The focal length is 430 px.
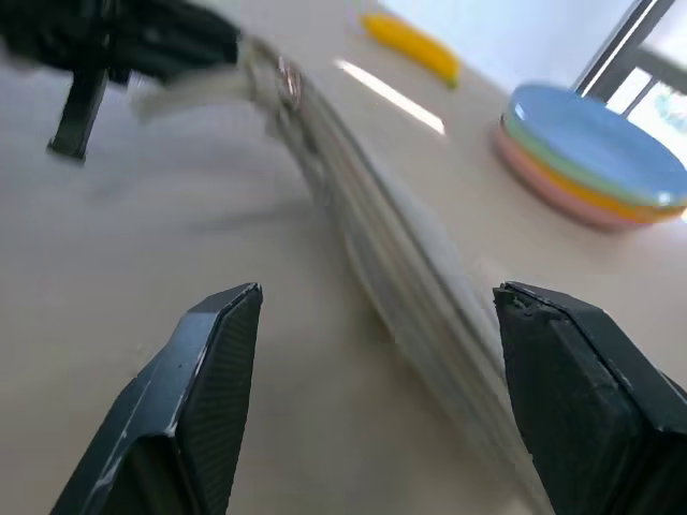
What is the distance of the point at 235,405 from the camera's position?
78 mm

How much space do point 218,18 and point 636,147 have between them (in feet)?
1.451

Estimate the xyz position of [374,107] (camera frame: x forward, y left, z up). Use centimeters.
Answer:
(41.4, -3.6, 14.7)

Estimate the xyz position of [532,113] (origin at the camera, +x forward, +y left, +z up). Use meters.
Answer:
(0.410, -0.191, 0.141)

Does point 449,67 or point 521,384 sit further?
point 449,67

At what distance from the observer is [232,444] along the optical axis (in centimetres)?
7.5

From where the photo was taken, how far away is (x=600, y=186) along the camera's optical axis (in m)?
0.359

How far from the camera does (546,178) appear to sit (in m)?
0.387

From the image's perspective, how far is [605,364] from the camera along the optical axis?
63 millimetres

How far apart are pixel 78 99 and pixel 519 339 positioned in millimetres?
205

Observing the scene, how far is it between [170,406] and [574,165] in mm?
393

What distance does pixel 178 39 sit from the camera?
0.189 m

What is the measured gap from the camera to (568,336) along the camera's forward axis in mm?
70

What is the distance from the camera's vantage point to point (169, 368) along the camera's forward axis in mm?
66

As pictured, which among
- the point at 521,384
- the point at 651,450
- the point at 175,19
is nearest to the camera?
the point at 651,450

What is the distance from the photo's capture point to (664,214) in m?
0.369

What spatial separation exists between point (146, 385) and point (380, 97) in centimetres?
42.3

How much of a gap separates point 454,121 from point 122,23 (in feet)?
1.155

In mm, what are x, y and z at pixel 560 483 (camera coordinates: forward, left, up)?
(68, -37, -37)

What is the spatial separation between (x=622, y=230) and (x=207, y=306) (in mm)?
427

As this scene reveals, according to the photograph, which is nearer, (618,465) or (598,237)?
(618,465)

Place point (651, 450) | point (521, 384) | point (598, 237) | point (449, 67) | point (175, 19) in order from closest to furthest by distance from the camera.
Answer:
point (651, 450), point (521, 384), point (175, 19), point (598, 237), point (449, 67)

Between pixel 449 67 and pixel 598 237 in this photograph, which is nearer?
pixel 598 237
